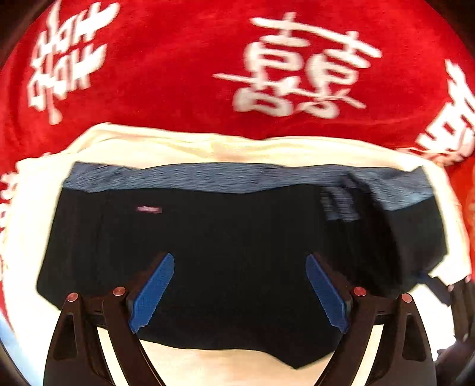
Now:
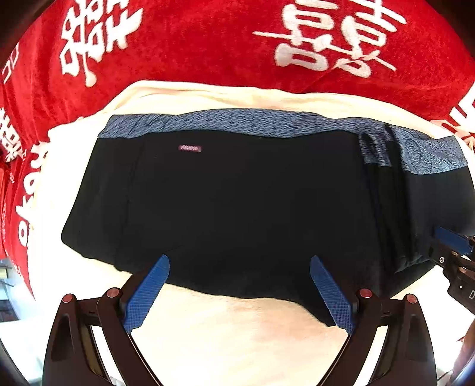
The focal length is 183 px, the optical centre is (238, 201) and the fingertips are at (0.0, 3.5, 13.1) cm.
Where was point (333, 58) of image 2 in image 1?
[297, 101]
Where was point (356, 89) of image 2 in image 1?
[323, 130]
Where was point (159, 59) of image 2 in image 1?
[121, 102]
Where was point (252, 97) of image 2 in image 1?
[212, 145]
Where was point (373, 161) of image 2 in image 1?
[335, 218]
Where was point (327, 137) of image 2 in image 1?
[289, 191]
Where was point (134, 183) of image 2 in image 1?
[98, 242]
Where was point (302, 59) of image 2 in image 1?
[264, 105]
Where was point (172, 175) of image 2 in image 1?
[133, 237]
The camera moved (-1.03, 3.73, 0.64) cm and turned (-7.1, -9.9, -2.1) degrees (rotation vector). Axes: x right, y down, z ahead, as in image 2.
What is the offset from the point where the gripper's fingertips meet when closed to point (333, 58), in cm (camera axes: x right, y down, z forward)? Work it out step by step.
Match in image 1: (297, 101)
Lens distortion: too large to triangulate
Depth by eye ≈ 14.2 cm
Right of the camera ≈ 11.1 cm
Down from the camera ≈ -16.8 cm
Offset = (right, down, depth) − fingertips = (11.1, -16.8, 14.2) − (0.0, 3.5, 13.1) = (11.1, -20.3, 1.1) cm
Between the fingers? no
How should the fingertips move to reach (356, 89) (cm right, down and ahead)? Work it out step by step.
Match in image 1: (323, 130)
Lens distortion: too large to triangulate
Depth by eye ≈ 18.1 cm
Right of the camera ≈ 16.7 cm
Down from the camera ≈ -15.8 cm
Offset = (right, down, depth) − fingertips = (16.7, -15.8, 18.1) − (0.0, 3.5, 13.1) = (16.7, -19.3, 5.0) cm
Between the fingers? no
